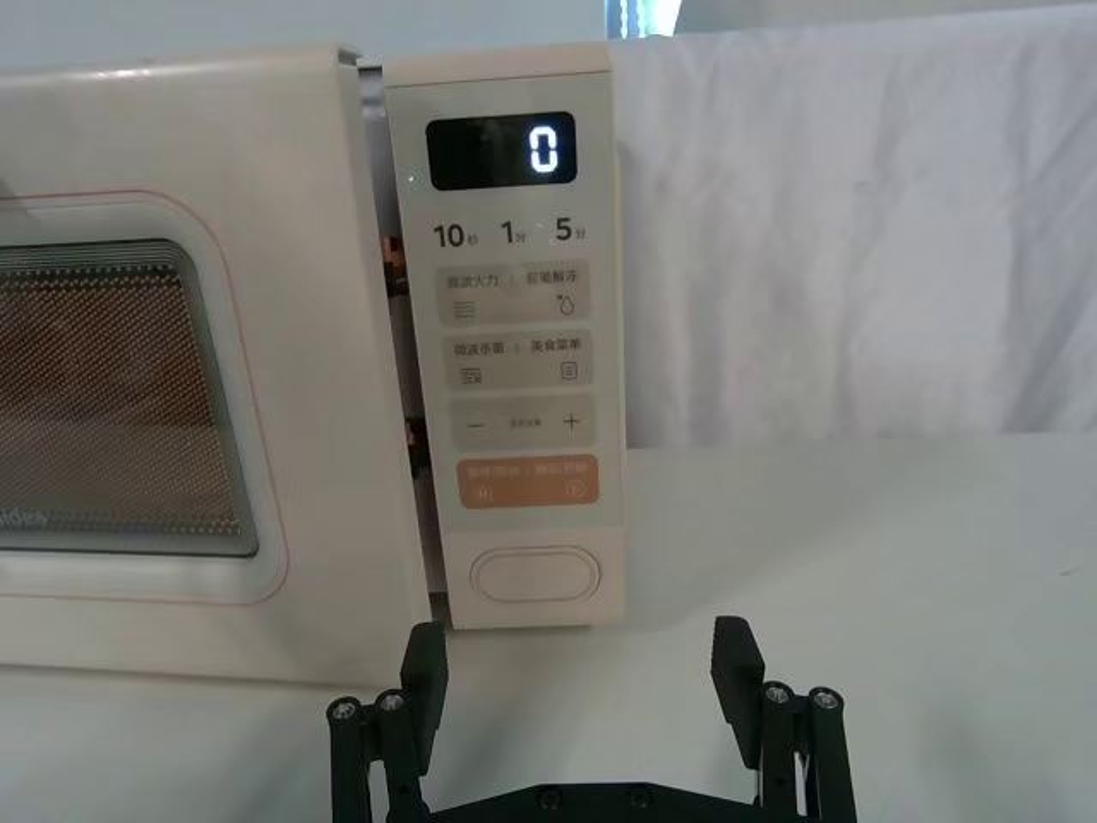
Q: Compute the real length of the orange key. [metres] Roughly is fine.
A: around 0.06 m
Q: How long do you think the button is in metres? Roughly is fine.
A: I'd put the button at 0.06 m.
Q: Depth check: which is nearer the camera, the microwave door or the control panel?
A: That would be the microwave door.
